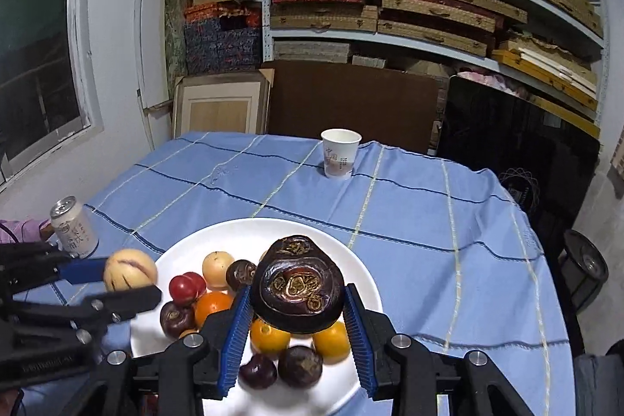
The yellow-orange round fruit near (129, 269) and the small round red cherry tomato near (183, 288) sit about ten centimetres from each other.
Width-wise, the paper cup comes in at six centimetres.
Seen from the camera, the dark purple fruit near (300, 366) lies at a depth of twenty centimetres.
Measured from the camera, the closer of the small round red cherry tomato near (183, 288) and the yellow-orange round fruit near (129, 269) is the yellow-orange round fruit.
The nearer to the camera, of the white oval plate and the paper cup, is the white oval plate.
